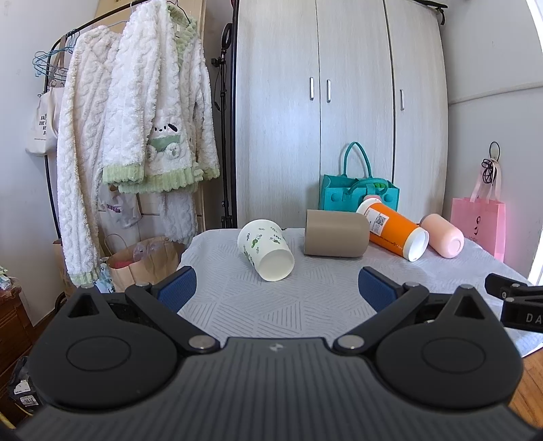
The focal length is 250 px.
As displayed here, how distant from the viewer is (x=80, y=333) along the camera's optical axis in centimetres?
5.0

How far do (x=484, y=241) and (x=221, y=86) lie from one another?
1.39m

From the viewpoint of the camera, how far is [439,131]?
1.02m

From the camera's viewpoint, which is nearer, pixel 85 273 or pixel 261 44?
pixel 85 273

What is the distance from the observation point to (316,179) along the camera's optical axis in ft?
3.40

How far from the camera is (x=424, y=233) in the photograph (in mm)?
371

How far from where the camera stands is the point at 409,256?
0.37 metres

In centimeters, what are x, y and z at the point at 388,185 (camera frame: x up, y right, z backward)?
(8.6, 41.7, -86.3)

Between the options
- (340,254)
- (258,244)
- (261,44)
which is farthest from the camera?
(261,44)

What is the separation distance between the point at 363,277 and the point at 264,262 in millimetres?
207

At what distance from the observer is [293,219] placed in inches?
42.19

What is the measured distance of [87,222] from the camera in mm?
671

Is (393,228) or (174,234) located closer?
(393,228)

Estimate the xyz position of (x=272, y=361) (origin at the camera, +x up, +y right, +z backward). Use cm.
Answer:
(-3.6, 0.0, -5.2)

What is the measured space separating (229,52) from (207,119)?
15.68 inches

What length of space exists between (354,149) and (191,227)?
30.01 inches

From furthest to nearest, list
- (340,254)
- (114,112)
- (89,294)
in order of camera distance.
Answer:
1. (114,112)
2. (340,254)
3. (89,294)

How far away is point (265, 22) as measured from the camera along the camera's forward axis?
0.85m

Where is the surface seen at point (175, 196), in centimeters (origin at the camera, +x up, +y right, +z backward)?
(5.0, -40.5, -98.3)

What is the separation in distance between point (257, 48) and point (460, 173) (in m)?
1.10

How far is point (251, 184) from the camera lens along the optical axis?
3.371 ft

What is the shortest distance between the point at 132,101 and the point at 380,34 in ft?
3.49

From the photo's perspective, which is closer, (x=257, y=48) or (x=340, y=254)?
(x=340, y=254)
